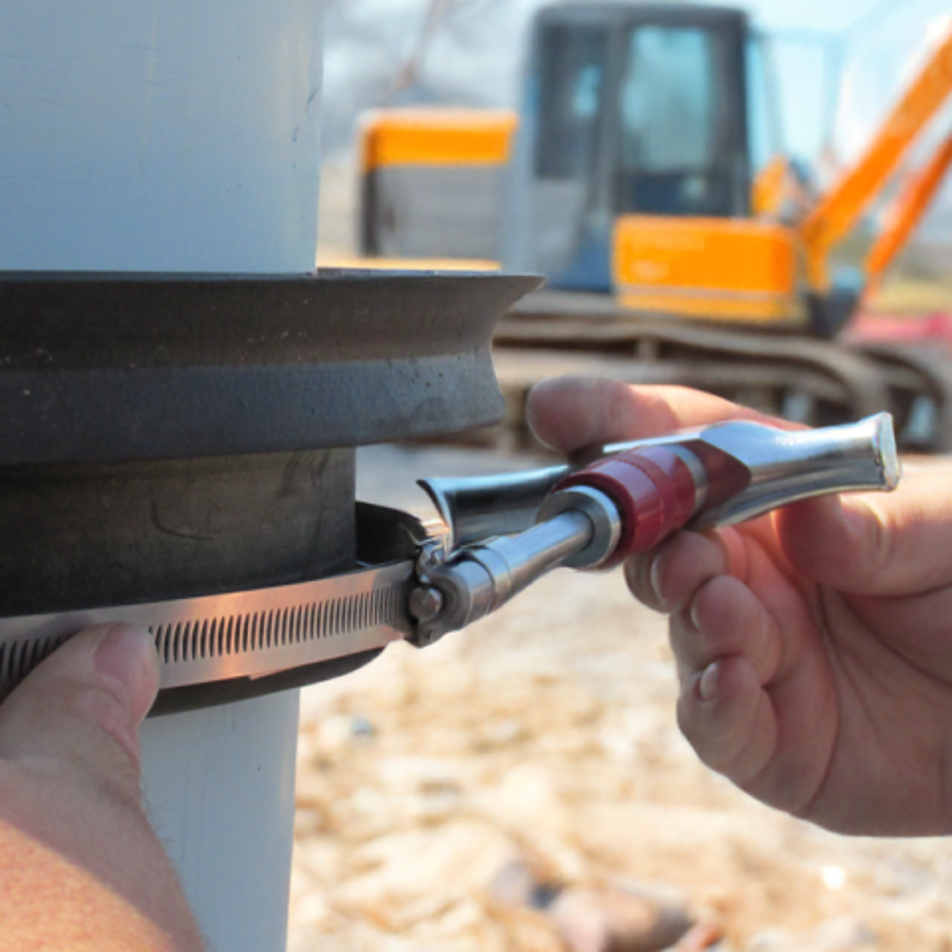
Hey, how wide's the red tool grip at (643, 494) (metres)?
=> ~0.032 m
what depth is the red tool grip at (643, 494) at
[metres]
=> ~0.467 m
